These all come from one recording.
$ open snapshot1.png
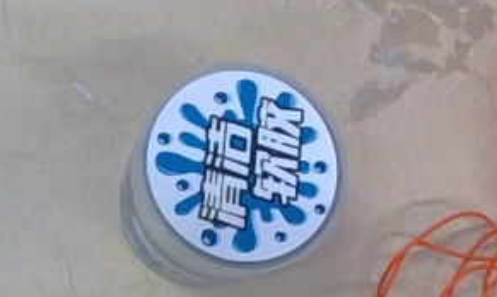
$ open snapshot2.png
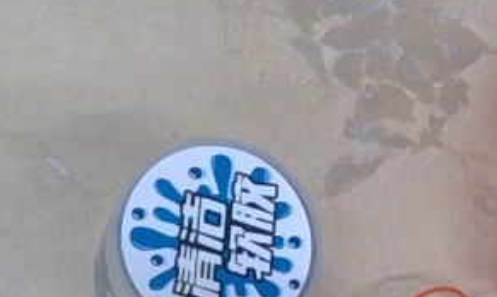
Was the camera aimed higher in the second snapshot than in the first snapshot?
yes
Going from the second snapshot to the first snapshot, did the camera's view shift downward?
yes
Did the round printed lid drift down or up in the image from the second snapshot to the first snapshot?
up
